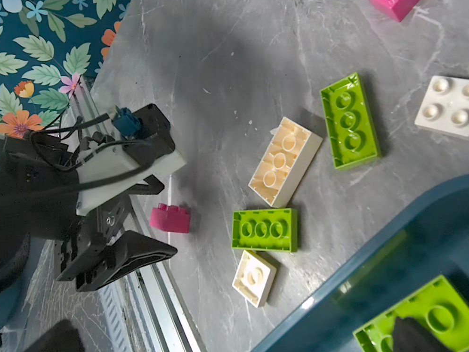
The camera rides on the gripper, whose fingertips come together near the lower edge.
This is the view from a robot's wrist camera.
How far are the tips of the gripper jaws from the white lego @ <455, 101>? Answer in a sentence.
I estimate 18.5 cm.
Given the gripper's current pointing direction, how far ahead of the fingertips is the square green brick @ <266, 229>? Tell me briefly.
14.8 cm forward.
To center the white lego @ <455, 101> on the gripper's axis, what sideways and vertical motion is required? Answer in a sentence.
The sideways and vertical offset from the gripper's axis to the white lego @ <455, 101> is 13.7 cm to the right and 2.7 cm up.
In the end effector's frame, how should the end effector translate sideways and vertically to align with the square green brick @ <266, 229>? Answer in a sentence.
Aligning the claw with the square green brick @ <266, 229> in the gripper's frame takes 3.2 cm to the right and 8.4 cm down.
